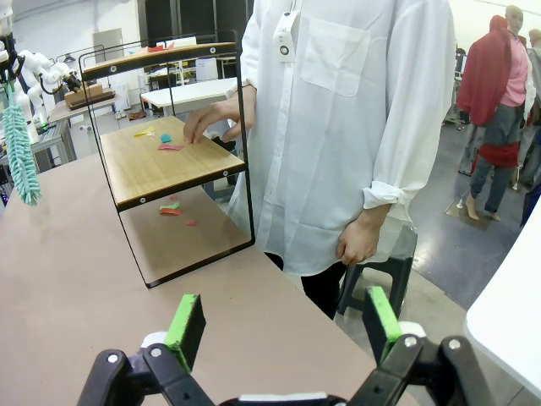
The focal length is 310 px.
<question>Next, the distance between the shelf @ (160, 166) and the spot at pixel (441, 178). [m] Answer in JSON.</question>
<answer>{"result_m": 2.73}</answer>
<question>I wonder if the shelf @ (160, 166) is further away from the camera than the spot at pixel (58, 112). Answer in JSON.</question>
<answer>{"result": false}</answer>
<question>What is the direct line distance between the spot at pixel (58, 112) and the spot at pixel (134, 382), in m? Answer in JSON.</question>
<answer>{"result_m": 2.67}</answer>
<question>how far away is the spot at pixel (441, 178) from the camera in this shot
[m] Answer in JSON.</question>
<answer>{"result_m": 2.54}</answer>
<question>Looking at this photo, what's the depth of the spot at pixel (194, 169), in m? Answer in JSON.</question>
<answer>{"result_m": 0.46}</answer>
<question>What distance is the spot at pixel (210, 213) from the camera at, in m? Answer in JSON.</question>
<answer>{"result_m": 0.66}</answer>
<question>For the spot at pixel (134, 382) and the spot at pixel (296, 203), whose distance to the camera is larger? Answer in JSON.</question>
<answer>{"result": "spot at pixel (296, 203)"}</answer>
<question>Camera-to-spot at pixel (117, 368) range, in m? Answer in JSON.</question>
<answer>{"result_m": 0.08}</answer>
